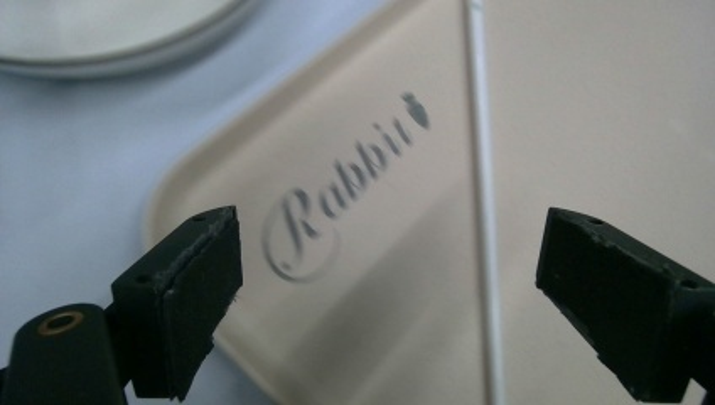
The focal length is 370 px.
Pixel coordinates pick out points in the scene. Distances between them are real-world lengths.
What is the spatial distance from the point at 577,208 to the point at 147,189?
0.19 meters

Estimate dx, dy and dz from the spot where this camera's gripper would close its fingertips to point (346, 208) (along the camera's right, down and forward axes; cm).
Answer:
(-1.4, -0.5, 4.1)

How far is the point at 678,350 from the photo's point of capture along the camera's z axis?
63mm

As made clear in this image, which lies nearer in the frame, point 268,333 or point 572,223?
point 572,223

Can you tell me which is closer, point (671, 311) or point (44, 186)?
point (671, 311)

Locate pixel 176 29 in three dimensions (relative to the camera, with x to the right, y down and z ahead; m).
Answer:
(-0.085, -0.081, 0.170)

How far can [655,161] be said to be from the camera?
0.589 ft

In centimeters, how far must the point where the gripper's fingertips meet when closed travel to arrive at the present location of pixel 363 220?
4.1

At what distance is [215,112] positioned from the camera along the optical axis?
166mm

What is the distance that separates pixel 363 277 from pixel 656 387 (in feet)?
0.31

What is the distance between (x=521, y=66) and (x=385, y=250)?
0.13 m

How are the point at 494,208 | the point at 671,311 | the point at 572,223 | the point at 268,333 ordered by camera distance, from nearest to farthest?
the point at 671,311
the point at 572,223
the point at 268,333
the point at 494,208

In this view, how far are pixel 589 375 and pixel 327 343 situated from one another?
4.03 inches

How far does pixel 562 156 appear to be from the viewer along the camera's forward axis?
17.5 cm

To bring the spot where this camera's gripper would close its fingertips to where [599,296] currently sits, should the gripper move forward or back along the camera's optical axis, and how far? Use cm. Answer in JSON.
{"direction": "back", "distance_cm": 3.6}

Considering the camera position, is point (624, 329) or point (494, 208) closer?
point (624, 329)

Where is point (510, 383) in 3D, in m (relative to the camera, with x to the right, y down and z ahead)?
(0.057, 0.068, 0.137)

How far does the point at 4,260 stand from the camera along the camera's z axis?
135 mm

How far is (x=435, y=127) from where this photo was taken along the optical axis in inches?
6.82

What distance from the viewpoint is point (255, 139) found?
160mm

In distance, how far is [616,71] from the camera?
0.652 ft

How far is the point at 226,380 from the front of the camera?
12.8cm

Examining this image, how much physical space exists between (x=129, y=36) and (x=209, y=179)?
3.17 inches

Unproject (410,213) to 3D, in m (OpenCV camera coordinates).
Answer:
(0.023, 0.005, 0.157)

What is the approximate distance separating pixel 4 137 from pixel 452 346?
201 mm

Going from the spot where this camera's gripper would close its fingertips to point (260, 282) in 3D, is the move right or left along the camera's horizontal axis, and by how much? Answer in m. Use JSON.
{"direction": "left", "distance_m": 0.047}

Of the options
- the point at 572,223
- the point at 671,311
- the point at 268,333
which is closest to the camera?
the point at 671,311
